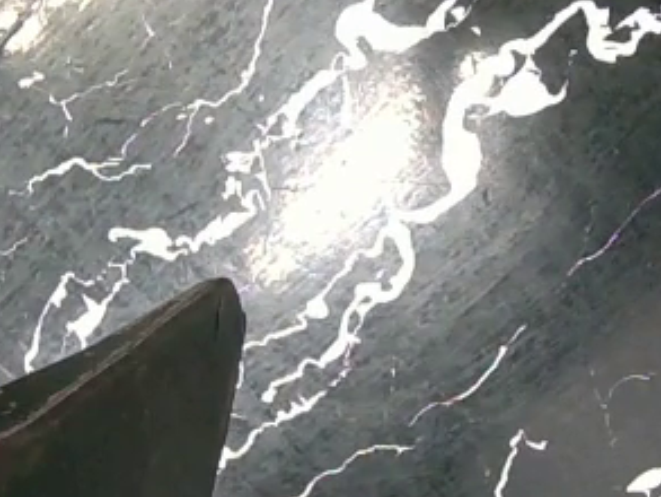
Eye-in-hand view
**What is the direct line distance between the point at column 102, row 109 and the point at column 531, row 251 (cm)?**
approx. 14.1 centimetres

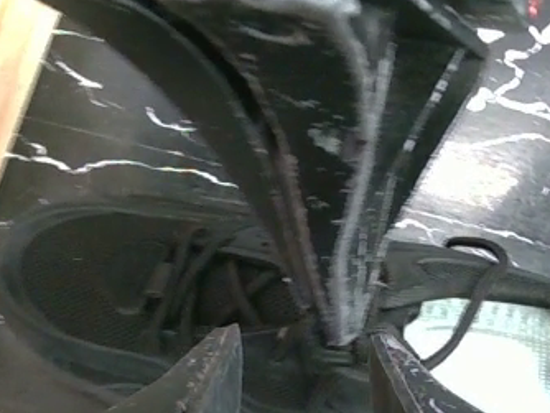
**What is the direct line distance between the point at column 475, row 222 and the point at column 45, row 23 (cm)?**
approx. 25.5 centimetres

